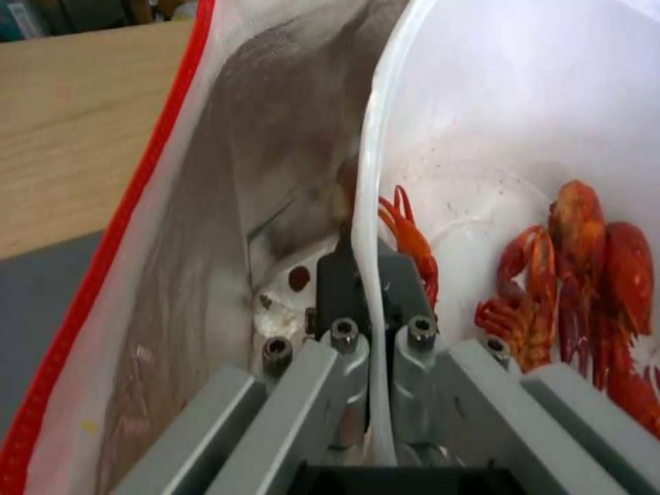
From the lens, the spot at pixel <75, 111> is about 42.2 cm away.
From the lens, the spot at pixel <550, 309> is about 19.2 cm away.
From the lens, the spot at pixel <468, 251> is about 21.1 cm away.
From the lens, the spot at pixel <500, 215> is about 21.7 cm away.
From the lens, the spot at pixel <577, 300> is about 19.1 cm away.
From the lens, the spot at pixel <594, 245> is about 19.6 cm away.
